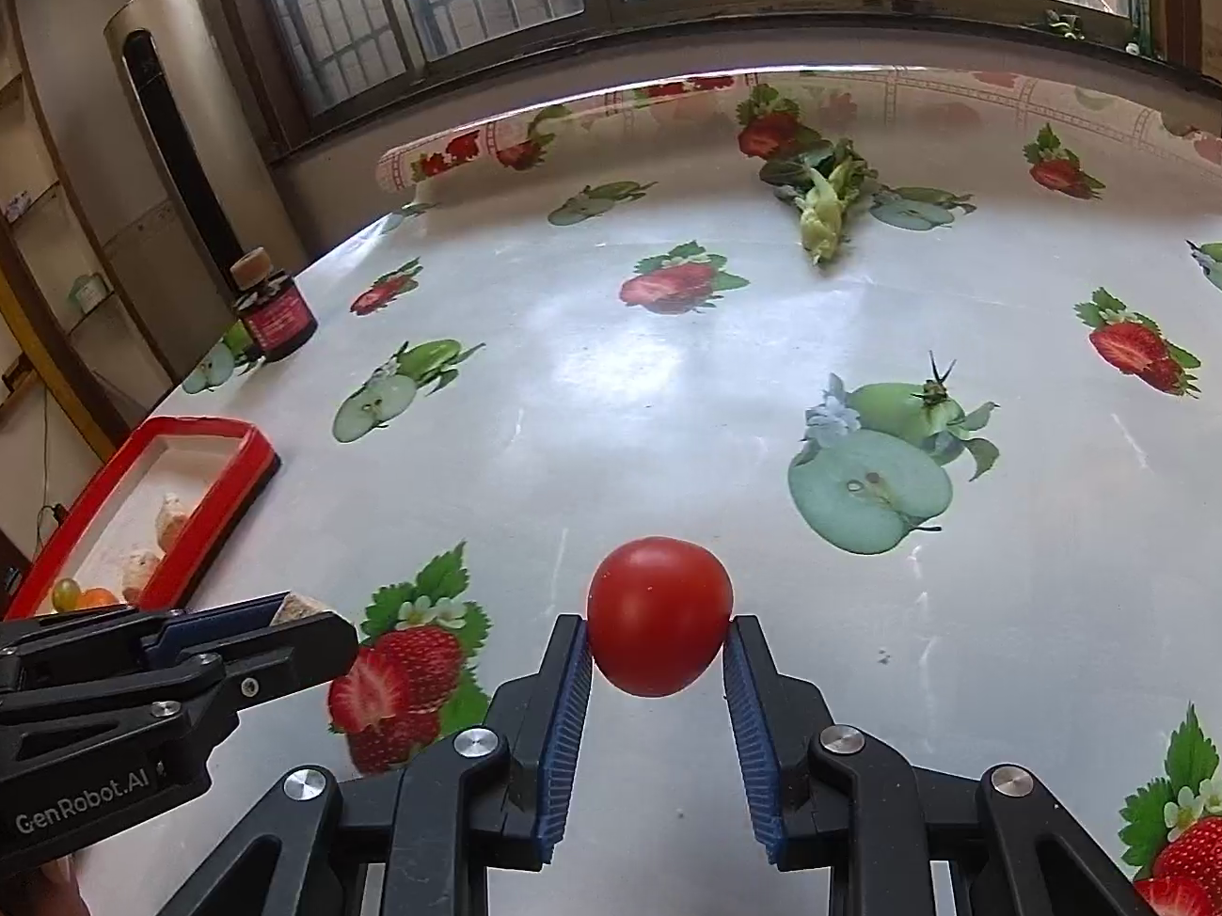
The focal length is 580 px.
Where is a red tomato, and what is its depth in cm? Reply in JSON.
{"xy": [661, 597], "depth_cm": 11.0}
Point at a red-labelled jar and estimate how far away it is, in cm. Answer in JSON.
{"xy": [274, 312], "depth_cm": 38.1}
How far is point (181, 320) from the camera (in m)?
1.560
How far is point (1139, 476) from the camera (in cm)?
17.0
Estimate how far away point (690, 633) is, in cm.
11.0
